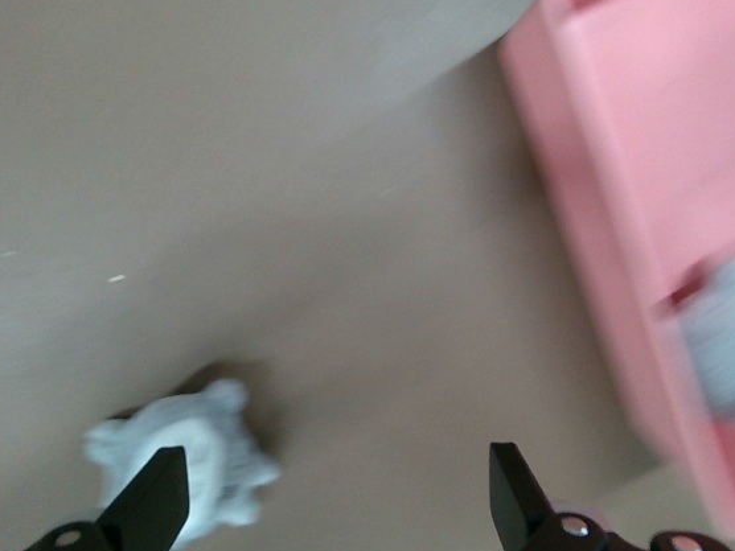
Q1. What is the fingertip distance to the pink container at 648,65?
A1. 31.1 cm.

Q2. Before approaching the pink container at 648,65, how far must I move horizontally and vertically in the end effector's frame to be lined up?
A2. Right by 18.9 cm, up by 16.9 cm.

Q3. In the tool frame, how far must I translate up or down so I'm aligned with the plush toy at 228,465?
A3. Down by 9.0 cm.

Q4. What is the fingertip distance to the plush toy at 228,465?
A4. 20.3 cm.

